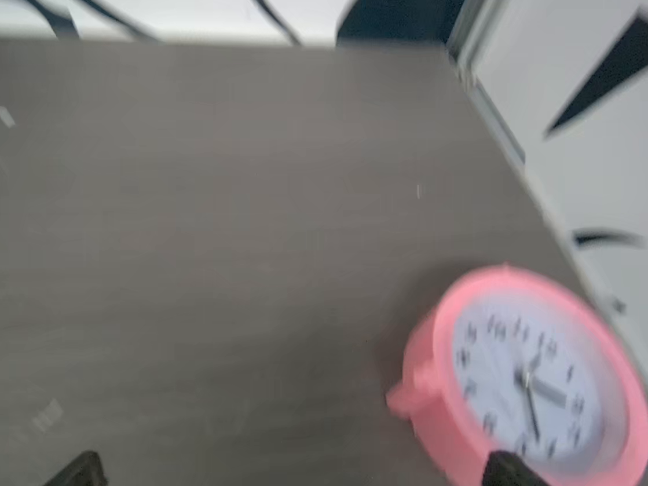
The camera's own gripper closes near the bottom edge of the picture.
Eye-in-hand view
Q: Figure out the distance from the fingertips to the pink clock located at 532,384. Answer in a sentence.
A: I estimate 146 millimetres.
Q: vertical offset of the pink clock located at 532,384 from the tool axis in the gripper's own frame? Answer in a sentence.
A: The gripper should go 53 millimetres down.
